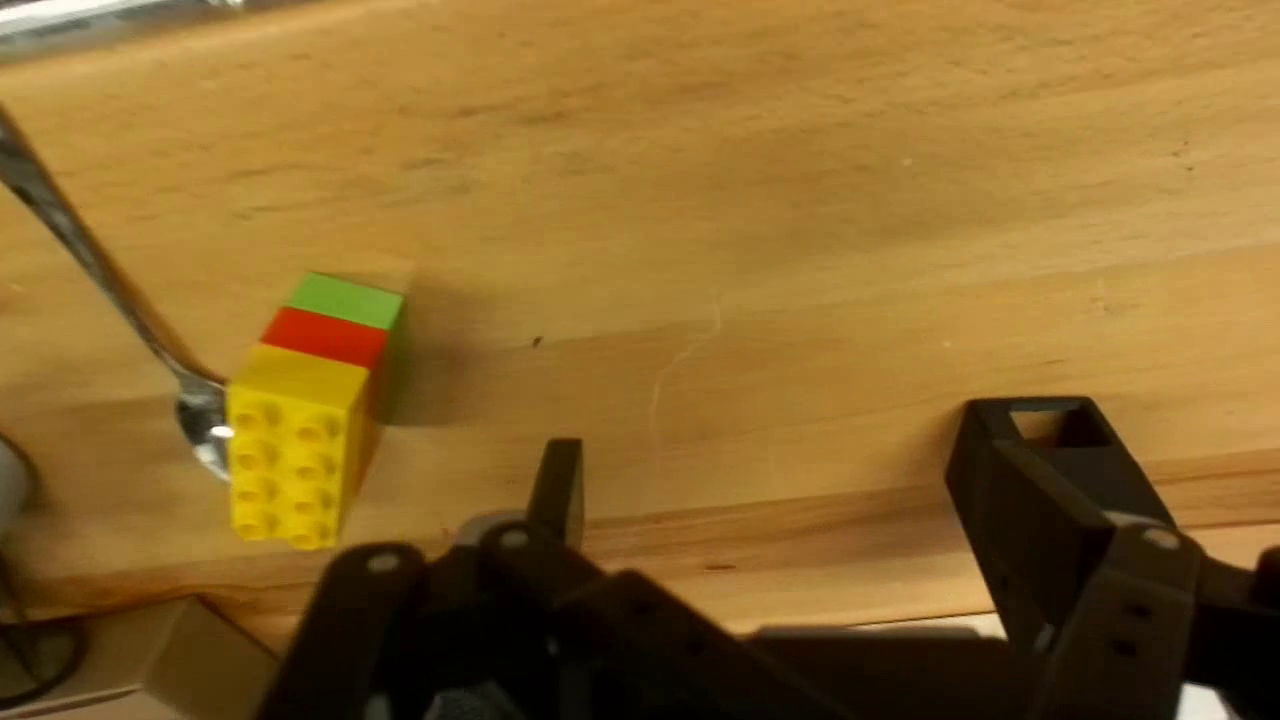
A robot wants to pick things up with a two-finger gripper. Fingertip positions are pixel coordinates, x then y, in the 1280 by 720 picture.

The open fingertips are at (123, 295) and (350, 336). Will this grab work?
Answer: No

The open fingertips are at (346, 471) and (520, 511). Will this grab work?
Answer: No

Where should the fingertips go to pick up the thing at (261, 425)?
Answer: [[204, 385], [431, 441]]

